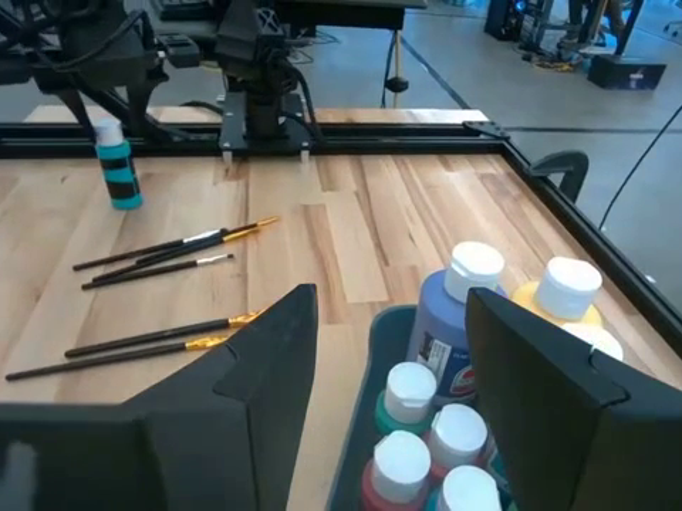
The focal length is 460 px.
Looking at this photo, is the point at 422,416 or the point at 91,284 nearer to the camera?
the point at 422,416

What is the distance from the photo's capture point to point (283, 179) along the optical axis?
0.614 m

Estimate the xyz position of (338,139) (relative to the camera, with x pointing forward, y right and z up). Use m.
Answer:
(0.681, -0.002, 0.171)

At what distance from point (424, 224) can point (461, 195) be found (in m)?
0.096

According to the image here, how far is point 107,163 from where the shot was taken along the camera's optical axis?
49.4cm

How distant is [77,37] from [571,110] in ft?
11.862

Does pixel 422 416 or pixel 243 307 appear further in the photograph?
pixel 243 307

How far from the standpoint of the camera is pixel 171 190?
0.574m

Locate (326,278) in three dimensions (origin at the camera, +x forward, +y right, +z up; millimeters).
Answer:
(462, -14, -23)

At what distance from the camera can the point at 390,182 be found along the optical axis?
2.048 ft

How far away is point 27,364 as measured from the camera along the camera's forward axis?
36.4 centimetres

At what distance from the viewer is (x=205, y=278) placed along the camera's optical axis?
45.3 centimetres

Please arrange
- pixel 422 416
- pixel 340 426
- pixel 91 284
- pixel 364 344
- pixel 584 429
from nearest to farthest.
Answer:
pixel 584 429
pixel 422 416
pixel 340 426
pixel 364 344
pixel 91 284

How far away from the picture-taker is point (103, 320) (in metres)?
0.403

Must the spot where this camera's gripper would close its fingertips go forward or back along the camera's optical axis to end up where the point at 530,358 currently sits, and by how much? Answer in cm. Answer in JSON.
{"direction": "back", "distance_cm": 3.4}

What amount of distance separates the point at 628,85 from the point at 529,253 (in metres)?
4.114

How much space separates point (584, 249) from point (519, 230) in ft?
0.250

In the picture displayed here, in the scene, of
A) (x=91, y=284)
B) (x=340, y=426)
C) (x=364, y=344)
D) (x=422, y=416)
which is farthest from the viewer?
(x=91, y=284)

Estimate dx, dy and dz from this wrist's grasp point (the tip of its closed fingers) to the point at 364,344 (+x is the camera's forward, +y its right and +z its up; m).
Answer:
(0.289, 0.006, -0.058)

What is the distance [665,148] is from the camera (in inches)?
112.84

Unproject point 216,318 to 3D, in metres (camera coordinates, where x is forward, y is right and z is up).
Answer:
(0.412, -0.110, -0.056)

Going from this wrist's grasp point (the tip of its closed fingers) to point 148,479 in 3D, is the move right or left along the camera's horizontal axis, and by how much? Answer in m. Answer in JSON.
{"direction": "left", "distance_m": 0.030}

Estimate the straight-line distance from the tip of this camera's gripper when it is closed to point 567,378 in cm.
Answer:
4.8

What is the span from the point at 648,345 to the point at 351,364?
278 millimetres

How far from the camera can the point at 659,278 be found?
6.054 ft

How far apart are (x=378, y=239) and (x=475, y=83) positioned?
3.570 meters
